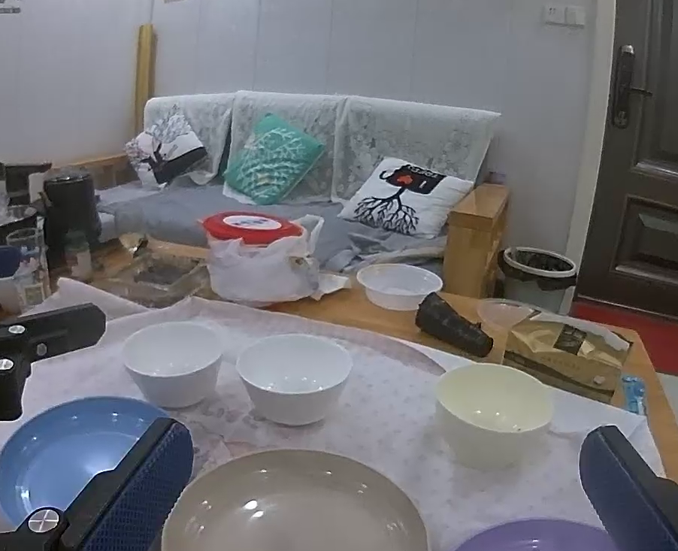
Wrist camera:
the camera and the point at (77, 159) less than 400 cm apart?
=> yes
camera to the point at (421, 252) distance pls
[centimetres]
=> roughly 132.7 cm
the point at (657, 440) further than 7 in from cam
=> yes
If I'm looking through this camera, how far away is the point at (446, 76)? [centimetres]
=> roughly 177.5 cm
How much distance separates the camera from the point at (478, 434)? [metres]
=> roughly 0.371 m
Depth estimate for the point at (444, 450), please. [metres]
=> roughly 0.427 m
